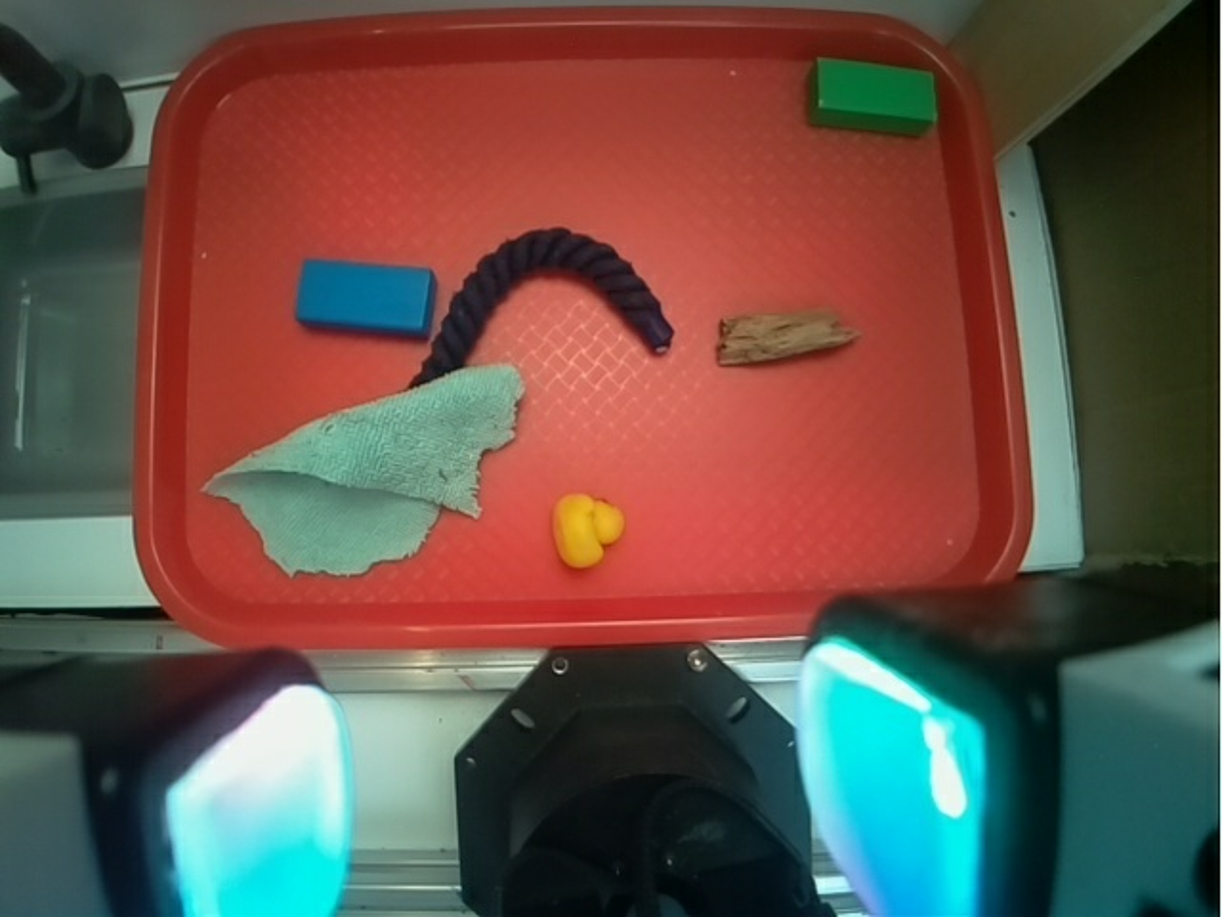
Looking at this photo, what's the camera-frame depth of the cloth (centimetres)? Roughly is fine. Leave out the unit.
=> 29
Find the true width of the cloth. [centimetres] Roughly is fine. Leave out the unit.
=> 7
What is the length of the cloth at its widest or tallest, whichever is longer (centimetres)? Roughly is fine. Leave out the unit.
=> 13
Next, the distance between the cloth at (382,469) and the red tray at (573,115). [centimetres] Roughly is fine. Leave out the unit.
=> 20
